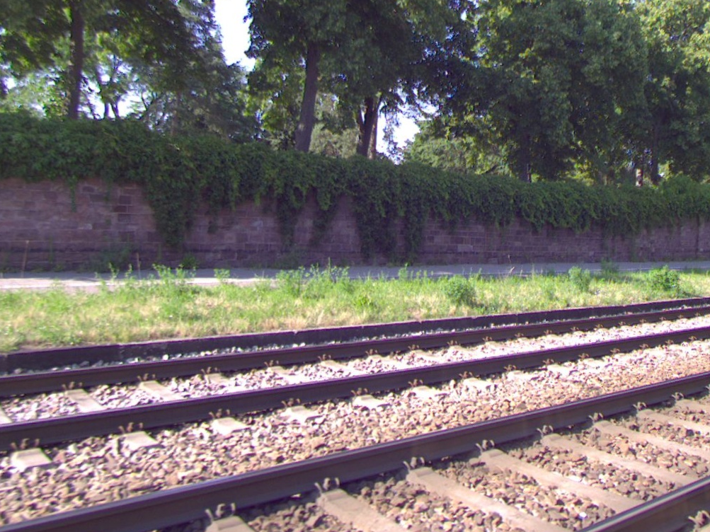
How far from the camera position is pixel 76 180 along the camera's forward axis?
1424cm

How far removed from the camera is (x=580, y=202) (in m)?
24.5

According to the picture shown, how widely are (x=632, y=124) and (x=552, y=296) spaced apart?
28.6 metres

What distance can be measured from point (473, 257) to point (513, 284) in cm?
794

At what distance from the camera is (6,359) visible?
654cm

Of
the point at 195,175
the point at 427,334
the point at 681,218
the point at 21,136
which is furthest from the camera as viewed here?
the point at 681,218

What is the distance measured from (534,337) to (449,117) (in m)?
24.4

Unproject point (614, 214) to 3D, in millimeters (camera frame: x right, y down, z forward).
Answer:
(9877, -1890, 26189)

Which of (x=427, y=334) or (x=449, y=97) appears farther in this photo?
(x=449, y=97)

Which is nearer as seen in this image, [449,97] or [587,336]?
[587,336]

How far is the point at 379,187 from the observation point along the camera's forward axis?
61.6 feet

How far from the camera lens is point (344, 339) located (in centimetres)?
874

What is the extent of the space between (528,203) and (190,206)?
11.8 m

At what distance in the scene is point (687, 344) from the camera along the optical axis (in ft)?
29.7

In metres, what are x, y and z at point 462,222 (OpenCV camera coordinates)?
(3.31, -1.30, 21.33)

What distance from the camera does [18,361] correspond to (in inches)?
259

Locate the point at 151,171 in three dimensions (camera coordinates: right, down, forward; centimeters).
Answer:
(-423, -190, 1483)

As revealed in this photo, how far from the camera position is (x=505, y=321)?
1050 cm

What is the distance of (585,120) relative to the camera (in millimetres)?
30375

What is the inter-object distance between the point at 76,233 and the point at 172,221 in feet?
6.29

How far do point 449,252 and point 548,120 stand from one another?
840 centimetres

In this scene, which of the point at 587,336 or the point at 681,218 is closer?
the point at 587,336

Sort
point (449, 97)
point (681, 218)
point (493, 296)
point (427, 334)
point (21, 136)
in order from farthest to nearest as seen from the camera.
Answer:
point (681, 218) > point (449, 97) > point (21, 136) > point (493, 296) > point (427, 334)
